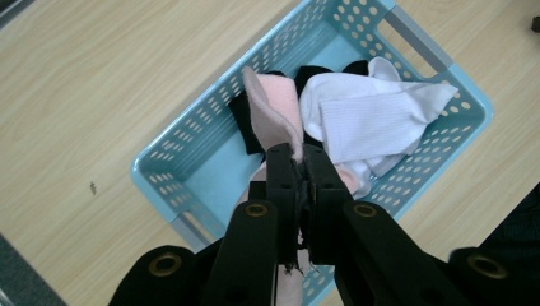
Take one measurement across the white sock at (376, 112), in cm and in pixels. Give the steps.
Actual size ≈ 8.5 cm
Opposite edges: (372, 156), (380, 81)
Size in pixels = √((380 − 372)² + (156 − 81)²) = 75 px
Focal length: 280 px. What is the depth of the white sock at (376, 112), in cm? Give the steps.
Depth = focal length × actual size / size in pixels = 280 × 8.5 / 75 = 31.7 cm
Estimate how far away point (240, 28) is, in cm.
34.7
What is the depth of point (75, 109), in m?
0.332
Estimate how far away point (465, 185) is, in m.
0.346
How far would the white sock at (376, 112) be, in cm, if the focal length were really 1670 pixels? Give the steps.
Depth = focal length × actual size / size in pixels = 1670 × 8.5 / 75 = 189.3 cm
